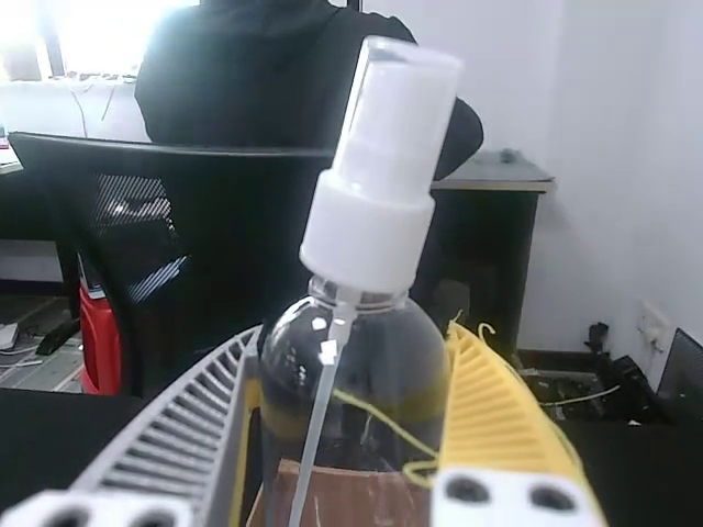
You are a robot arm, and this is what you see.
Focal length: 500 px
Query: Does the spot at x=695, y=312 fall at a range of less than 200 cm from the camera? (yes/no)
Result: yes
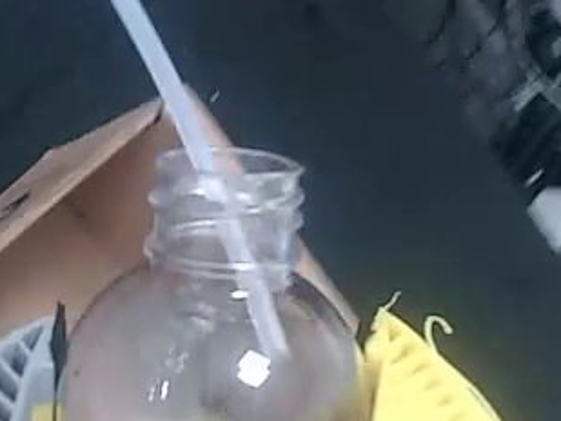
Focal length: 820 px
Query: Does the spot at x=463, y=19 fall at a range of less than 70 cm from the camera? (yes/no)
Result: no
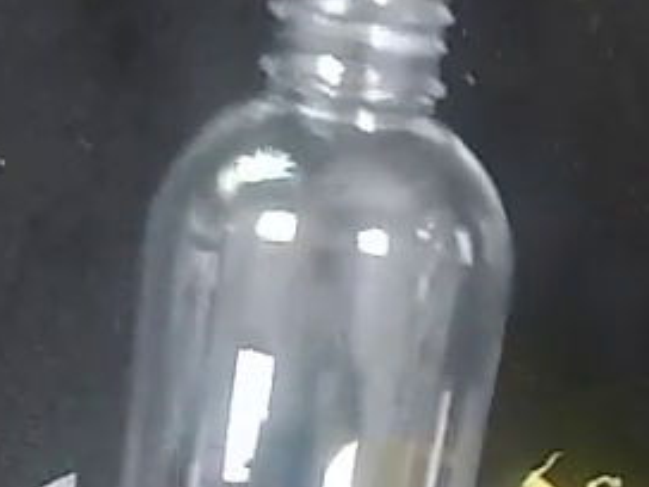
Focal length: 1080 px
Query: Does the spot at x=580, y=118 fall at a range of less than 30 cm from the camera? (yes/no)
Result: yes
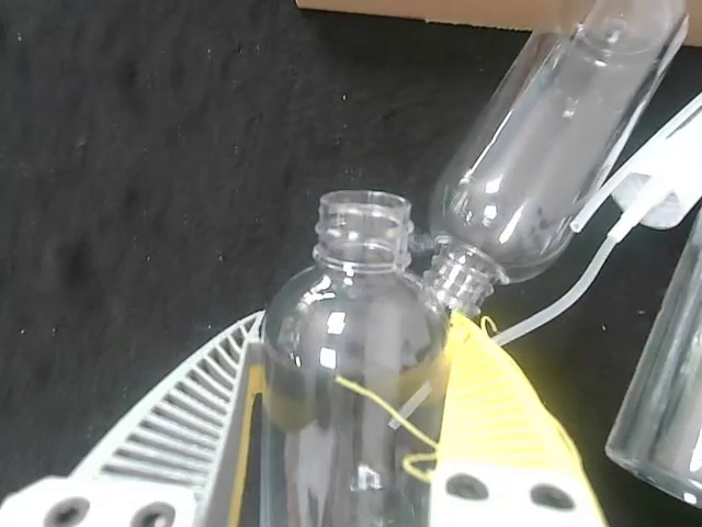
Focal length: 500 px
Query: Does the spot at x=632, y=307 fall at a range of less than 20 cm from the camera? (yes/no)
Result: yes
